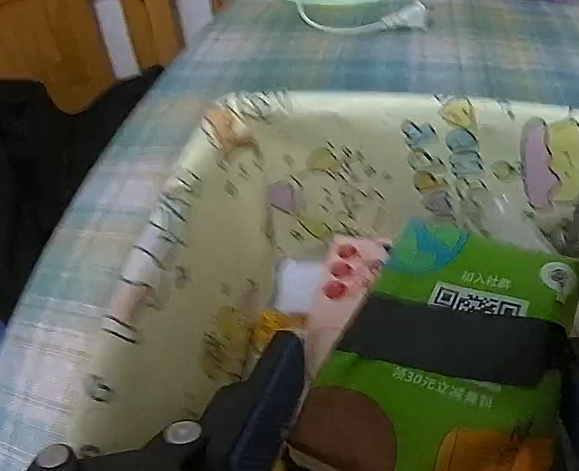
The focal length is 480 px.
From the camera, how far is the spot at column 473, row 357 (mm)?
Approx. 94 millimetres.
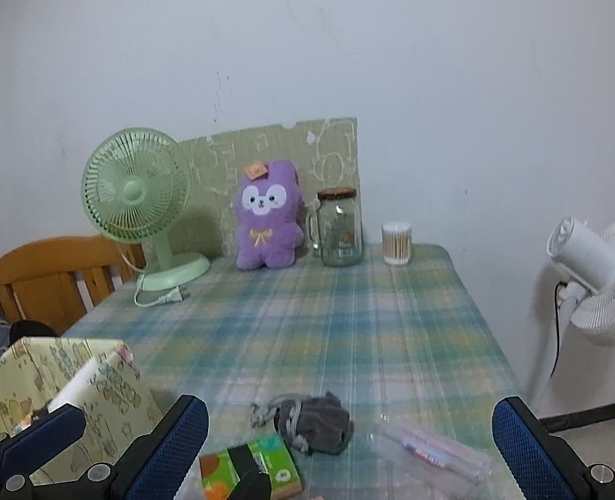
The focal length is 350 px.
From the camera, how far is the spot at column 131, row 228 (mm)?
Approx. 586 millimetres.
